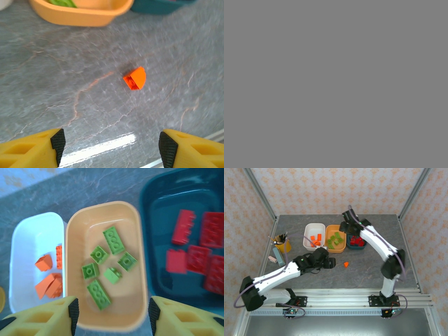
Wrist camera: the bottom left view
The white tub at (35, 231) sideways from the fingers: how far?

left: 229 mm

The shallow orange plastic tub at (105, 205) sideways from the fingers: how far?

left: 18 mm

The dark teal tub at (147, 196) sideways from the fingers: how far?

right: 68 mm

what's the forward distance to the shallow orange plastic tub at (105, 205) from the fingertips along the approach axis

227 mm

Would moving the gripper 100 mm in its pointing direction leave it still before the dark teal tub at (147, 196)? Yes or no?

yes

